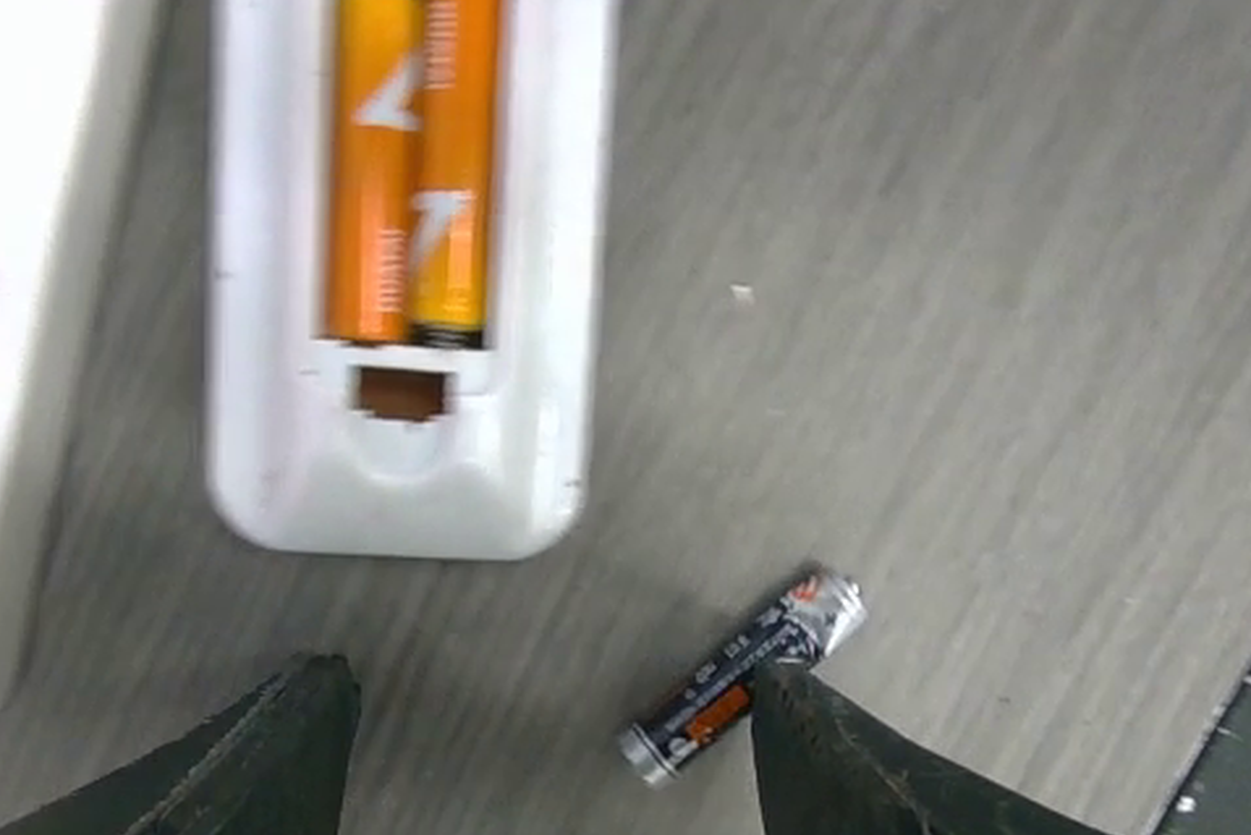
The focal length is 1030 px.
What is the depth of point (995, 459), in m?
0.160
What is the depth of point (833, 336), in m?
0.154
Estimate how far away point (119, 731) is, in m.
0.150
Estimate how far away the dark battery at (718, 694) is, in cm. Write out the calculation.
True span ~ 4.4 cm
Endpoints: (634, 763), (853, 584)
Apparent span = sqrt((853 - 634)**2 + (763 - 584)**2) = 283 px
Depth = focal length * true span / apparent span = 1030 * 4.4 / 283 = 16.0 cm
